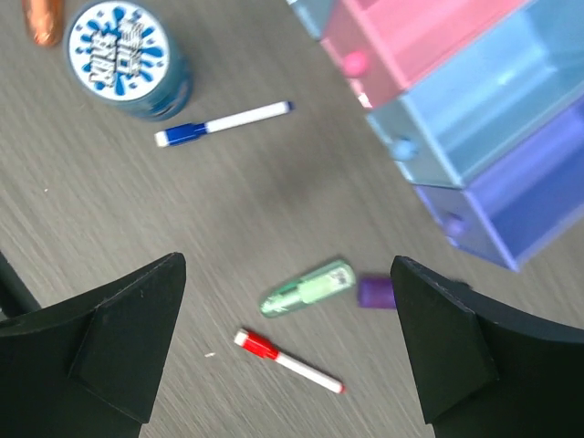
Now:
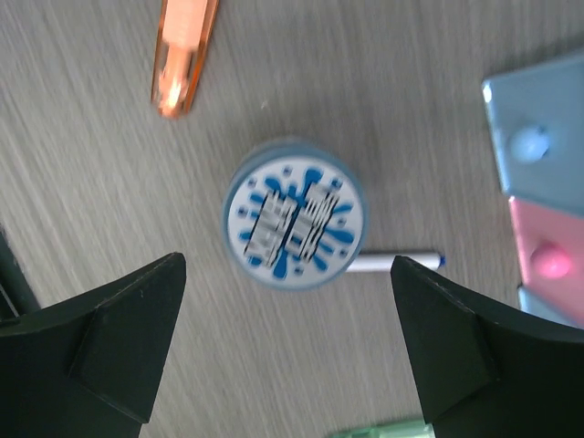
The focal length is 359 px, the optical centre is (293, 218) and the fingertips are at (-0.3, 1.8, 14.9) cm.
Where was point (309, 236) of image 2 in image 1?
[131, 58]
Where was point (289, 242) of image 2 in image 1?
[119, 66]
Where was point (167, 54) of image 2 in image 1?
out of view
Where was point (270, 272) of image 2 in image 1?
[113, 91]
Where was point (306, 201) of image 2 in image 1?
[119, 32]
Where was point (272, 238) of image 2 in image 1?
[106, 66]
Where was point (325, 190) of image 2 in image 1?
[131, 21]
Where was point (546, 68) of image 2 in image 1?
out of view
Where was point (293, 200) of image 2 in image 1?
[112, 34]
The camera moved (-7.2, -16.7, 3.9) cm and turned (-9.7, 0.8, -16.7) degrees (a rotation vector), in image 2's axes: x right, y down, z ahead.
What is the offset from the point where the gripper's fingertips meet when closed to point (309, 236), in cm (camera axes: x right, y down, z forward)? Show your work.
Same point in image 1: (131, 58)
Lens distortion: small
Without the rotation = (131, 58) rotated by (9.7, -0.8, 16.7) degrees = (175, -70)
Shift in y = -70 - 236 = -306 px
Pixels from centre = -70 - 218 = -288 px
Depth = (focal length · move down - pixels from centre · move ahead) / shift = (359 · (-16.7) - (-288) · 3.9) / (-306) = (-5995.3 - (-1123.2)) / (-306) = -4872.1 / (-306) = 15.9 cm
Right of the camera = (x - centre x) · depth / focal length = (309 - 293) · 15.9 / 359 = 0.7 cm
Down from the camera = (y - centre y) · depth / focal length = (236 - 218) · 15.9 / 359 = 0.8 cm
From the fingertips = (right, down, depth) - fingertips = (0.7, 0.8, 15.9) - (-0.3, 1.8, 14.9) = (1.0, -1.0, 1.0) cm
Is that point where the fingertips would close? maybe
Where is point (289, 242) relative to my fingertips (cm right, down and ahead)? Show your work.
Same point in image 1: (119, 66)
Lens distortion: small
Without the rotation = (119, 66) rotated by (9.7, -0.8, 16.7) degrees = (160, -64)
Shift in y = -64 - 242 = -306 px
Pixels from centre = -64 - 218 = -282 px
Depth = (focal length · move down - pixels from centre · move ahead) / shift = (359 · (-16.7) - (-282) · 3.9) / (-306) = (-5995.3 - (-1099.8)) / (-306) = -4895.5 / (-306) = 16.0 cm
Right of the camera = (x - centre x) · depth / focal length = (289 - 293) · 16.0 / 359 = -0.2 cm
Down from the camera = (y - centre y) · depth / focal length = (242 - 218) · 16.0 / 359 = 1.1 cm
From the fingertips = (right, down, depth) - fingertips = (-0.2, 1.1, 16.0) - (-0.3, 1.8, 14.9) = (0.1, -0.7, 1.1) cm
Is that point where the fingertips would close? maybe
